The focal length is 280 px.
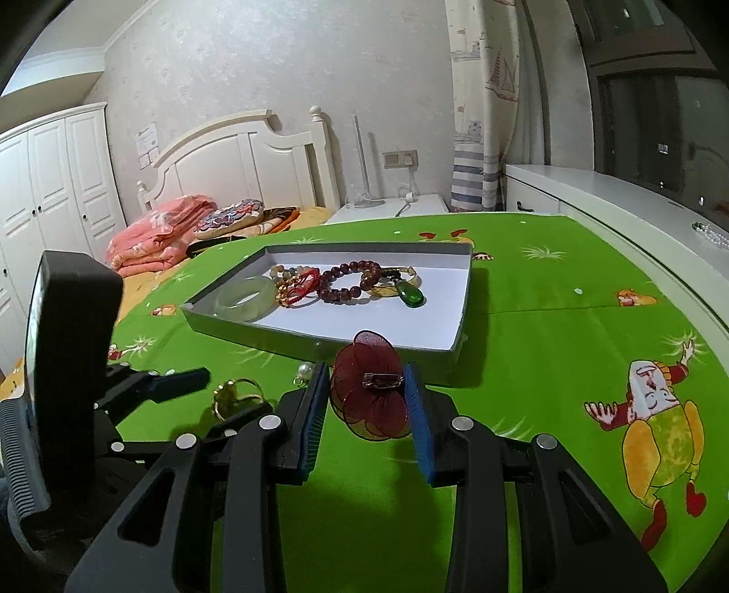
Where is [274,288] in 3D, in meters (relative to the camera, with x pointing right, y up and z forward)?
(-0.105, 0.014, 0.308)

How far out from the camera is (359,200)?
143.7 centimetres

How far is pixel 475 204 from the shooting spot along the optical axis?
102.1 centimetres

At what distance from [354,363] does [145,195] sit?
2.38 metres

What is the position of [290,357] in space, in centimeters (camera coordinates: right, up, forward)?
(-6.5, -4.8, 23.0)

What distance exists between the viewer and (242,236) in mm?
1093

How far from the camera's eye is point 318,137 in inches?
49.46

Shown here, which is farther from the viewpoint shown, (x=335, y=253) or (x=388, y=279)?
(x=335, y=253)

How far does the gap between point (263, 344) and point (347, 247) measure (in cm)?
17.2

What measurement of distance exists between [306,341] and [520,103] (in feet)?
3.22

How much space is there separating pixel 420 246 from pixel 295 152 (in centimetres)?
132.0

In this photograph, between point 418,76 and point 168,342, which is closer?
point 168,342

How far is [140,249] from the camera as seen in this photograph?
1152mm

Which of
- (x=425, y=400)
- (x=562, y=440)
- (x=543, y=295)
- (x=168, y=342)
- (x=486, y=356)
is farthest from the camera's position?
(x=168, y=342)

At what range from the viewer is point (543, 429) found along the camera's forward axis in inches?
5.20

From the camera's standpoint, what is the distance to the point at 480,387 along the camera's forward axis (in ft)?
0.57

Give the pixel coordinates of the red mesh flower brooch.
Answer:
[367,392]

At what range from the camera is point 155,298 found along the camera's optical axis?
1.334ft
